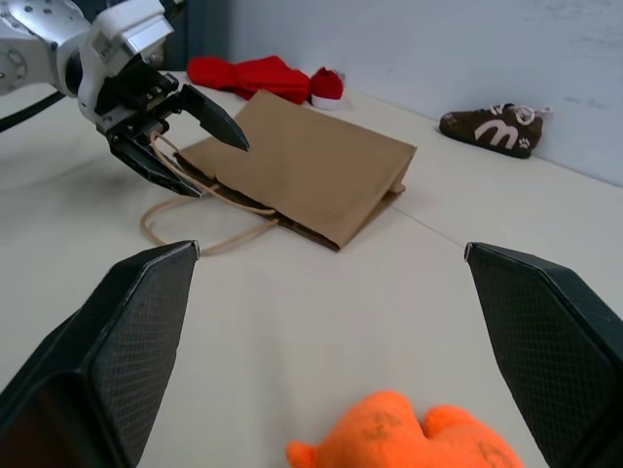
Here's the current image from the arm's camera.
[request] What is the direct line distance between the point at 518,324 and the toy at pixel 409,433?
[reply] about 0.095 m
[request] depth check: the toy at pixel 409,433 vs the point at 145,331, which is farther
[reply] the toy at pixel 409,433
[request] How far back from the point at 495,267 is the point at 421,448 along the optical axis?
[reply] about 0.059 m
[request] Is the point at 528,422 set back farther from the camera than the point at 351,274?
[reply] no
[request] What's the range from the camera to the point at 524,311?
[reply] about 0.076 m
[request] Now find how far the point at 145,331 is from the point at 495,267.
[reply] about 0.075 m
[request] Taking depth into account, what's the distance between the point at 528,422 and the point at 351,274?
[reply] about 0.230 m
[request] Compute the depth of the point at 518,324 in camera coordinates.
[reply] about 0.077 m
